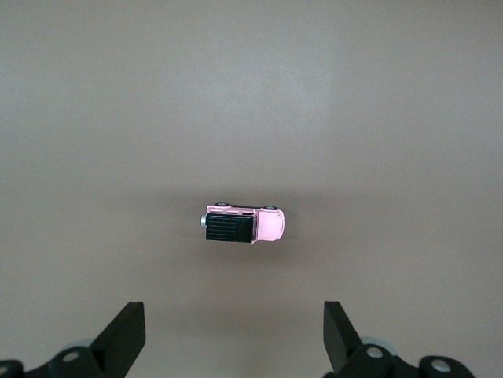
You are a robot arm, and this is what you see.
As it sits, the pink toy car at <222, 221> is fifty-nine millimetres tall.
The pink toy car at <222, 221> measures fifty-five millimetres across.
